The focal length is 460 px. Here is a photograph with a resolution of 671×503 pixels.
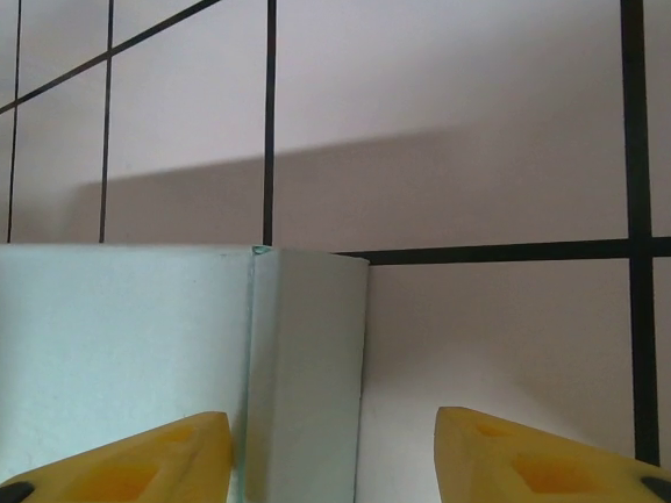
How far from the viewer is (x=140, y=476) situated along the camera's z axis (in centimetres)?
7.0

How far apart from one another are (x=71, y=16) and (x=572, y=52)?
0.24 meters

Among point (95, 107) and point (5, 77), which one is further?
point (5, 77)

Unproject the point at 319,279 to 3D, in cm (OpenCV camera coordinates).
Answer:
(-0.4, 0.6, 10.0)

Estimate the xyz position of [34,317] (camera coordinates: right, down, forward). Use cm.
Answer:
(-9.6, 2.1, 14.1)

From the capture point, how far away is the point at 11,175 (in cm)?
26.3

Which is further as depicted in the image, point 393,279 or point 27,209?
point 27,209

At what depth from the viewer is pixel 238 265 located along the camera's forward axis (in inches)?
3.57

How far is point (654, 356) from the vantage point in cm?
9.1

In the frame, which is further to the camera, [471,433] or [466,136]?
[466,136]

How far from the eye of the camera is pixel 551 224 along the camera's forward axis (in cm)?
10.3

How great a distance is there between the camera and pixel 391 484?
11.9 cm

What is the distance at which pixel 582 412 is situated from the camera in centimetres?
9.7

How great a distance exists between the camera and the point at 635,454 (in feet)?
0.30

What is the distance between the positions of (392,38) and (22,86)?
0.24 metres

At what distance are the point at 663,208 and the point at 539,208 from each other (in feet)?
0.07

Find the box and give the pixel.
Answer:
[125, 354]
